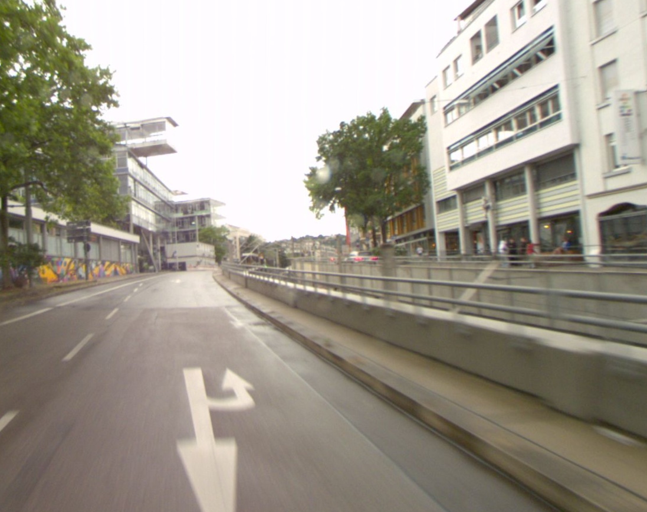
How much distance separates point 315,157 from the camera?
72363 mm

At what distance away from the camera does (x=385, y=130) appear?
65.0m

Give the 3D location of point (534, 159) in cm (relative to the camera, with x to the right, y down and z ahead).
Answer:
(1171, -580, 3725)

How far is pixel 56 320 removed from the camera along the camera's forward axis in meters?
14.0

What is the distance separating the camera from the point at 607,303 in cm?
1685

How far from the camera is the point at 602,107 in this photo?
32457mm

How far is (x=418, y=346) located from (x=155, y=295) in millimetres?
17243

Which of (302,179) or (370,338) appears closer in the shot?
(370,338)

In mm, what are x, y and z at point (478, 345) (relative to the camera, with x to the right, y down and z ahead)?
(1485, 935, 6338)

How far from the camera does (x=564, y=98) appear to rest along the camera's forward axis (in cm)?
3423

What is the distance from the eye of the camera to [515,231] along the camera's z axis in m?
47.3

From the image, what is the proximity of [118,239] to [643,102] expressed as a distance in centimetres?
4348

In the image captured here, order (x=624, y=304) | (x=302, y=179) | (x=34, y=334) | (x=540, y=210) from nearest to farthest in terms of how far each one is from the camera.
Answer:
(x=34, y=334) < (x=624, y=304) < (x=540, y=210) < (x=302, y=179)

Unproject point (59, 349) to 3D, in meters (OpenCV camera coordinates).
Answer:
(-5.08, 1.82, 9.44)

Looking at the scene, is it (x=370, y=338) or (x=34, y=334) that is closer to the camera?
(x=370, y=338)

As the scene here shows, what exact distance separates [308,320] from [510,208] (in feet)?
107

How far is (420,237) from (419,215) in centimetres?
453

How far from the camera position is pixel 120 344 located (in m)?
10.0

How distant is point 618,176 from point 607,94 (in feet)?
14.1

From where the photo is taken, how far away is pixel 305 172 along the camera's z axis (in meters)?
73.5

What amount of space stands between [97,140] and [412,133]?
48801 millimetres

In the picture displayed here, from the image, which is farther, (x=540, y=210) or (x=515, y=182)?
(x=515, y=182)

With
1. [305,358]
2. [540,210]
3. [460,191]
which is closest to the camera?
[305,358]
